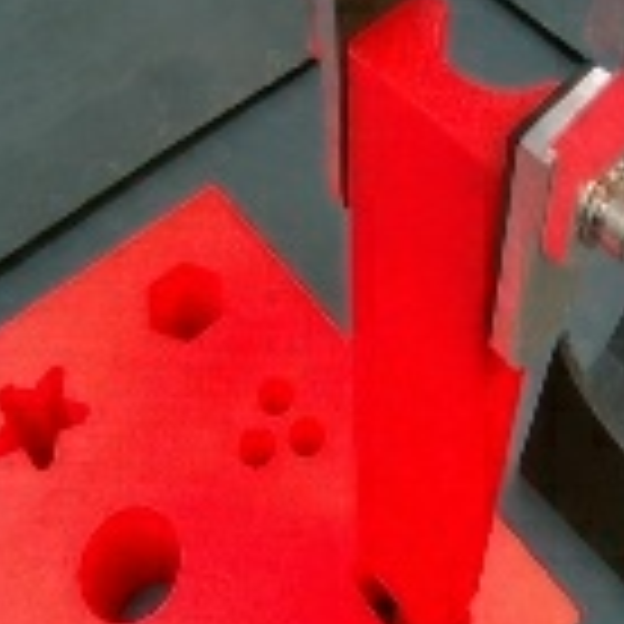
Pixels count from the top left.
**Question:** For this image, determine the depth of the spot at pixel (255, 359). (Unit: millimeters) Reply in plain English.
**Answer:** The spot at pixel (255, 359) appears at a camera distance of 302 mm.

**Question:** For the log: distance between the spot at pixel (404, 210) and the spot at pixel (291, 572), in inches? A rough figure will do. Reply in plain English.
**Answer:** The estimated distance from the spot at pixel (291, 572) to the spot at pixel (404, 210) is 6 in.

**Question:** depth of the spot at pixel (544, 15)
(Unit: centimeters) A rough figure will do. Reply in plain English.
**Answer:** The estimated depth of the spot at pixel (544, 15) from the camera is 50 cm.

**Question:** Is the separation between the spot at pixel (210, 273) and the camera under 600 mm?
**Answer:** yes

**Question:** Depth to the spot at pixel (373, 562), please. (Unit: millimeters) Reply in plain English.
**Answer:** Relative to the camera, the spot at pixel (373, 562) sits at a depth of 231 mm.

